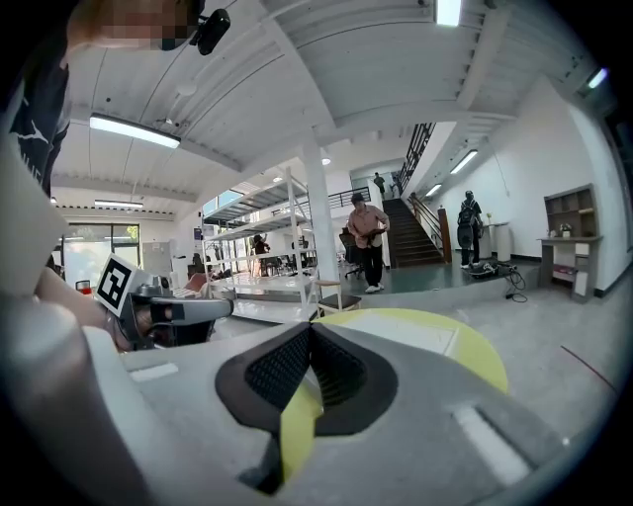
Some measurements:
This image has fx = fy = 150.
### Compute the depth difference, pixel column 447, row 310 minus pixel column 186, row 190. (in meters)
approximately -1.46 m

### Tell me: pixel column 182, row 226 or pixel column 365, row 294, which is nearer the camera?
pixel column 365, row 294

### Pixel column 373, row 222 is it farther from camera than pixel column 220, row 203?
nope

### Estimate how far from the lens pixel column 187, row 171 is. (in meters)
approximately 2.27 m

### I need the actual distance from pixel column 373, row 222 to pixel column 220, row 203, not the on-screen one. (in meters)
approximately 6.87 m

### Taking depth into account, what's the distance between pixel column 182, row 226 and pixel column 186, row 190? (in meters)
approximately 2.11 m

